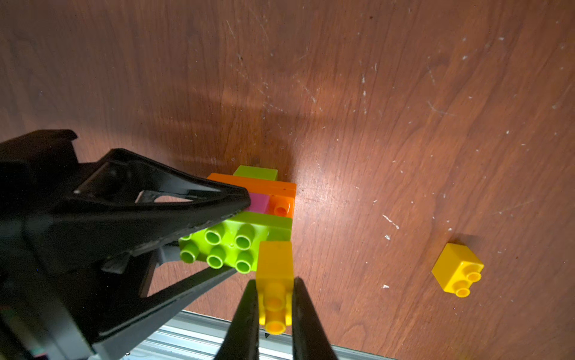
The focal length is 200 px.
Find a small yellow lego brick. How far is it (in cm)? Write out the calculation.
Position in the image: (458, 268)
Endpoints: (446, 291), (470, 249)
Size in pixels = √((470 − 446)² + (291 − 249)²) = 48 px
True size ≈ 3.6 cm
Depth = focal length × true size ÷ size in pixels = 200 × 3.6 ÷ 48 = 15.0 cm
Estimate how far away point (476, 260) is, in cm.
15.2
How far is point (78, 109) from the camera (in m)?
0.169
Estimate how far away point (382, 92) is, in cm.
13.1
